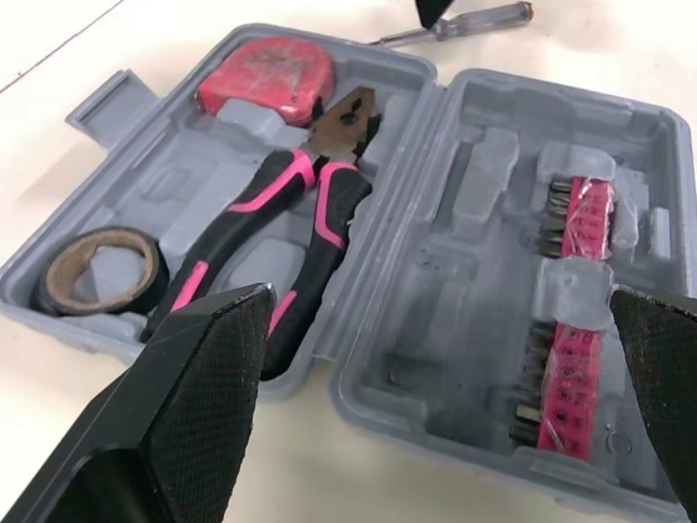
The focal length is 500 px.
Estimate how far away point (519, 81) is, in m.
0.26
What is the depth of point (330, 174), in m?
0.21
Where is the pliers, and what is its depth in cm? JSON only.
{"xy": [325, 159], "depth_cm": 22.3}
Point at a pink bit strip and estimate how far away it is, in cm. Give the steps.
Location: (300, 168)
Edge pixels: (253, 212), (311, 161)
Size in pixels = sqrt((311 - 253)^2 + (212 - 161)^2) = 77 px
True size ≈ 3.4 cm
Depth = focal length * true size / size in pixels = 500 * 3.4 / 77 = 22.1 cm
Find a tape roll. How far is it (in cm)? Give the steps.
Location: (55, 299)
Edge pixels: (42, 273), (167, 268)
Size in pixels = sqrt((167 - 42)^2 + (273 - 268)^2) = 125 px
True size ≈ 4.5 cm
Depth = focal length * true size / size in pixels = 500 * 4.5 / 125 = 18.0 cm
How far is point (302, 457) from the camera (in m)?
0.16
